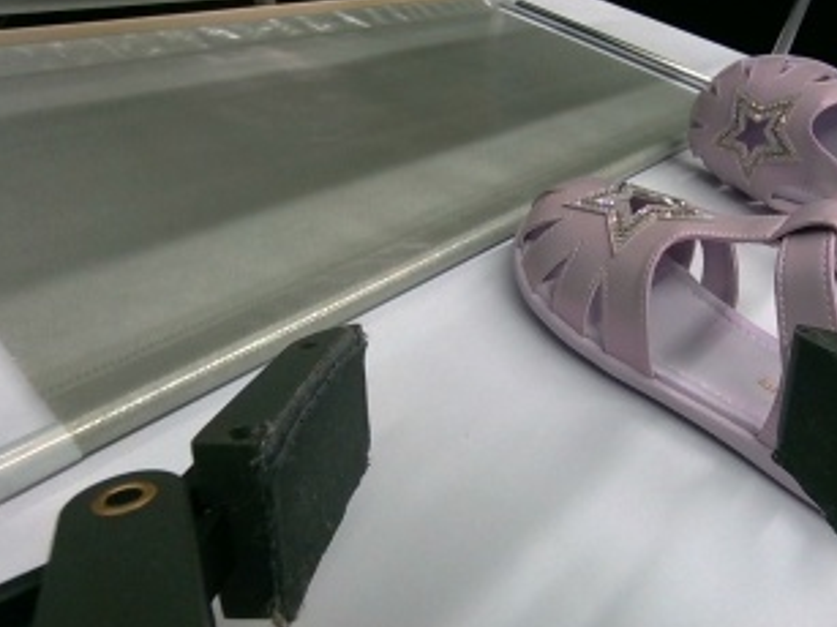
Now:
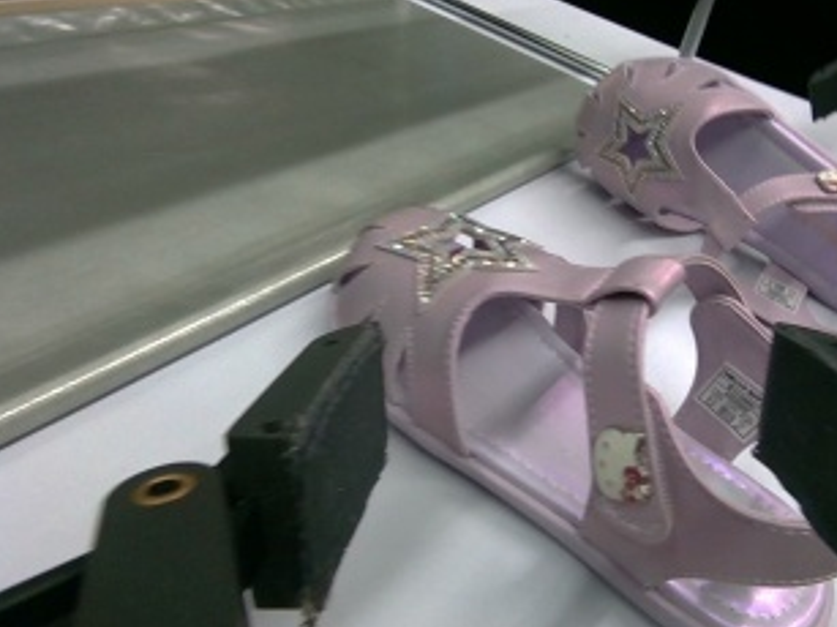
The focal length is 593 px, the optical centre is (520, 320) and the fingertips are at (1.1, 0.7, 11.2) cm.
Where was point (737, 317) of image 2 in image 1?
out of view
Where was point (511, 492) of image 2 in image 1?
[692, 406]
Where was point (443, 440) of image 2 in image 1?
[630, 364]
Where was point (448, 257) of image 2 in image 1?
[632, 211]
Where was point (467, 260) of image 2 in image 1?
[650, 213]
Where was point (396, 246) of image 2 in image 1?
[582, 205]
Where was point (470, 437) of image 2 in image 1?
[654, 361]
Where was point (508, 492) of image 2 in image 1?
[689, 406]
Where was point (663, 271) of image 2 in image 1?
out of view
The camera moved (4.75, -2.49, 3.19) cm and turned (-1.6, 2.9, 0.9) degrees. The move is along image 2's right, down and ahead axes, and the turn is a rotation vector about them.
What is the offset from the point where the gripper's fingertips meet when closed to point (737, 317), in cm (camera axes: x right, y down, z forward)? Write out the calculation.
Same point in image 1: out of view, so can't triangulate
Estimated depth ~ 14.9 cm
Right of the camera = (x - centre x) * depth / focal length = (737 - 520) * 14.9 / 593 = 5.5 cm
Down from the camera = (y - centre y) * depth / focal length = (317 - 320) * 14.9 / 593 = -0.1 cm
Offset = (right, down, depth) - fingertips = (5.5, -0.1, 14.9) - (1.1, 0.7, 11.2) = (4.4, -0.8, 3.7) cm
If I closed now, would that point be between the fingertips? no
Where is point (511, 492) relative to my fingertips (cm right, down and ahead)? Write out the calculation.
Same point in image 1: (692, 406)
Lens distortion: small
Corrected for the turn = (692, 406) rotated by (1.6, -2.9, -0.9) degrees = (661, 386)
Disparity in x = 661 - 511 = 150 px
Pixels from centre = 661 - 520 = 141 px
Depth = (focal length * move right - pixels from centre * move ahead) / disparity = (593 * 4.75 - 141 * 3.19) / 150 = (2816.75 - 449.79) / 150 = 2366.96 / 150 = 15.8 cm
Right of the camera = (x - centre x) * depth / focal length = (511 - 520) * 15.8 / 593 = -0.2 cm
Down from the camera = (y - centre y) * depth / focal length = (492 - 320) * 15.8 / 593 = 4.6 cm
Offset = (right, down, depth) - fingertips = (-0.2, 4.6, 15.8) - (1.1, 0.7, 11.2) = (-1.3, 3.9, 4.6) cm
If I closed now, would that point be between the fingertips? no
